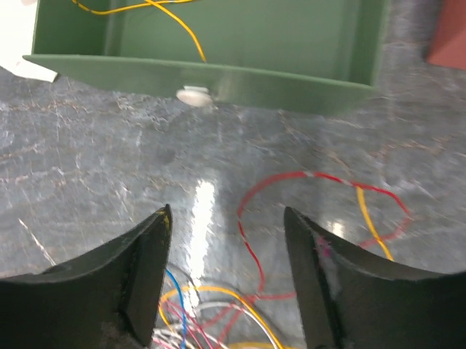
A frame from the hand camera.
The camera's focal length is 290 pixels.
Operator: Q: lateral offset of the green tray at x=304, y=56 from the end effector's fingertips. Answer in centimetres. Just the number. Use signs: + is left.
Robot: -5.1
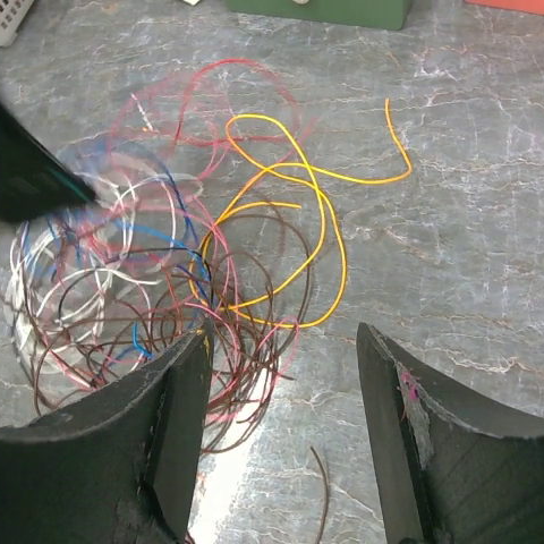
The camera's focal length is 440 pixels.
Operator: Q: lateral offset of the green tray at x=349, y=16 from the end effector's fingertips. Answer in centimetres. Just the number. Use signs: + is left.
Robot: -5.8
